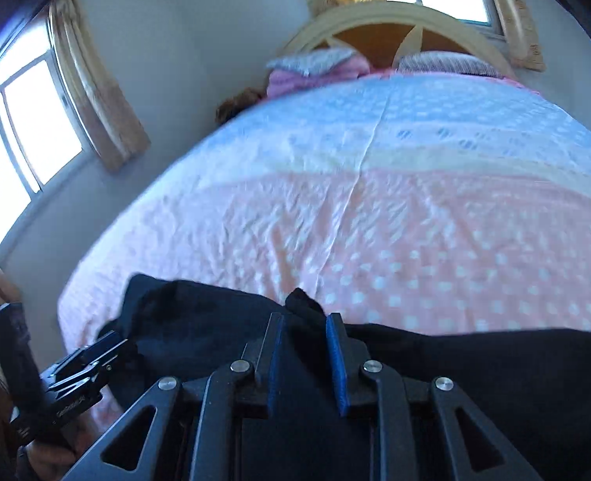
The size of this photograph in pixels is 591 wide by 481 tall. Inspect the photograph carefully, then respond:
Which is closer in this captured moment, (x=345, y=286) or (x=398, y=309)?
(x=398, y=309)

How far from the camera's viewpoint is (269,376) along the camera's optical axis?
0.071 meters

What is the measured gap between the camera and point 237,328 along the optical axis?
0.173m

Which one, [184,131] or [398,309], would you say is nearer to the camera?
[398,309]

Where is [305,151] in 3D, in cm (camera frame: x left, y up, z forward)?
(-1.7, 15.5, 39.8)

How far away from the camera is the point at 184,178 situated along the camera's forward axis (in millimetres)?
567

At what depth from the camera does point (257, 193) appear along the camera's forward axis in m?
0.344

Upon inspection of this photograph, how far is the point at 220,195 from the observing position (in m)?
0.387

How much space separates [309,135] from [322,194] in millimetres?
230

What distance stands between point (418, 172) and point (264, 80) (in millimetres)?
1770

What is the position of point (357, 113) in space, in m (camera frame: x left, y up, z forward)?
(-0.144, 0.304, 0.506)

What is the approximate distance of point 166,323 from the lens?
198 mm

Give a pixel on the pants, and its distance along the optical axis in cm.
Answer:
(477, 363), 9.1 cm

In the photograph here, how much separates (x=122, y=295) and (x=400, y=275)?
357 mm

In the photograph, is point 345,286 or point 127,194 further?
point 127,194

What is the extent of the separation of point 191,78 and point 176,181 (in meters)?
1.595

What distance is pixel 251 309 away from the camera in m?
0.182

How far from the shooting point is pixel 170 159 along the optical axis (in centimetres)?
147.3
